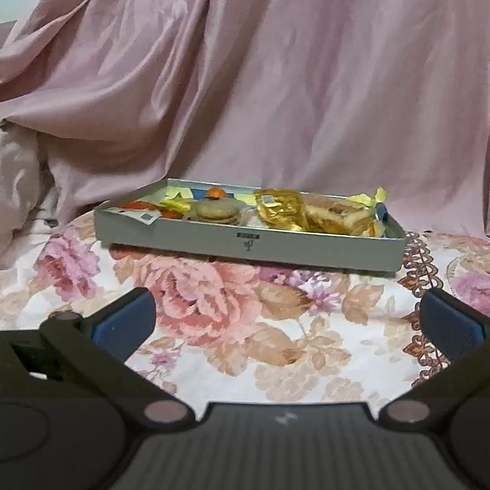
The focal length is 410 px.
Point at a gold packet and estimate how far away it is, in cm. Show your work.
Pixel: (282, 208)
Opposite edges: (257, 210), (305, 210)
Size in the image = 305 - 257 = 48 px
True size ≈ 5.0 cm
Distance = focal length × true size / size in the image = 410 × 5.0 / 48 = 42.7 cm
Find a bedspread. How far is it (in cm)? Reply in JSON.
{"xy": [239, 331], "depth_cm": 36.3}
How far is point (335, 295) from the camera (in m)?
0.39
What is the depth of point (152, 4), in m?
0.60
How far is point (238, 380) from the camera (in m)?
0.31
